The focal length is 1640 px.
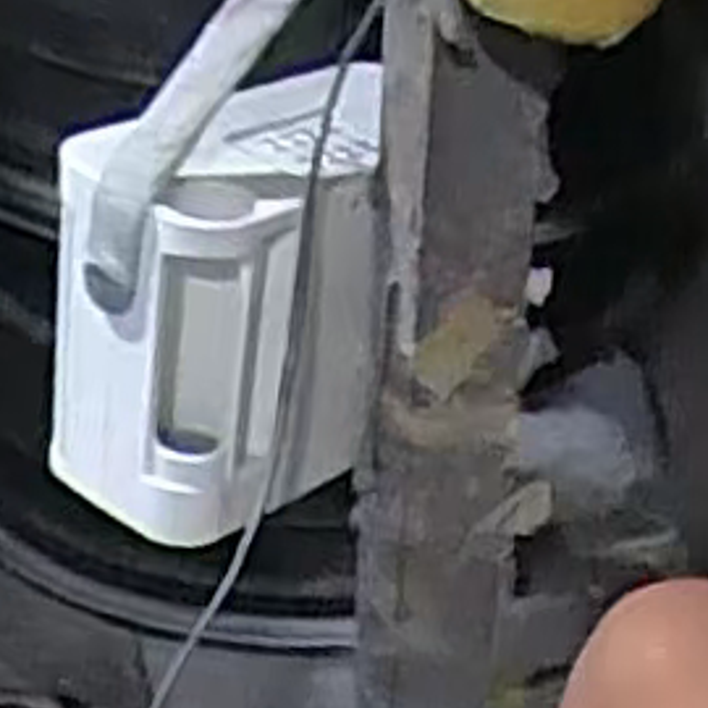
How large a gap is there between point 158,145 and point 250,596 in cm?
48.2

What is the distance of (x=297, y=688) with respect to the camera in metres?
1.047

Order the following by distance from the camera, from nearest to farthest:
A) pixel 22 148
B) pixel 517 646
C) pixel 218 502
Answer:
1. pixel 218 502
2. pixel 517 646
3. pixel 22 148

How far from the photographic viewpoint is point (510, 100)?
2.040 feet

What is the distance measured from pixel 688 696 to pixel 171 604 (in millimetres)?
599

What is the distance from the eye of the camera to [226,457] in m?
0.684

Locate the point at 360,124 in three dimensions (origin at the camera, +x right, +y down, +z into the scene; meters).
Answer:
(0.003, -0.100, 0.722)

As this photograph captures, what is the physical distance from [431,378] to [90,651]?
45.9 cm

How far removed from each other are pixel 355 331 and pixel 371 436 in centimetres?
4.7

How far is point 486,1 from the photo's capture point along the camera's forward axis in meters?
0.545

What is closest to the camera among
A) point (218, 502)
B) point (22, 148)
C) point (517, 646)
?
point (218, 502)

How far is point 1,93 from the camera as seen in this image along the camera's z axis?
3.050 ft

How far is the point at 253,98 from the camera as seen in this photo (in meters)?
0.716

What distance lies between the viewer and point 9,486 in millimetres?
1112

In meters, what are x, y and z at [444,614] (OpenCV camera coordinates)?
(0.042, 0.122, 0.758)

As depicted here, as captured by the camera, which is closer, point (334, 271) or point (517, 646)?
point (334, 271)

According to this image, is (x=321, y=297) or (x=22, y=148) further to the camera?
(x=22, y=148)

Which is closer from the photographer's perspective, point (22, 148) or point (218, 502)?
point (218, 502)

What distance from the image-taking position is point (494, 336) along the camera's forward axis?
67.4 cm

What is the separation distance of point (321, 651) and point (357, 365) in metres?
0.384

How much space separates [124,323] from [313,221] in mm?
86

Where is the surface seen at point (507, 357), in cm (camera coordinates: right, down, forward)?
(6.4, 0.2, 68.1)

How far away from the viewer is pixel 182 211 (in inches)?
25.09
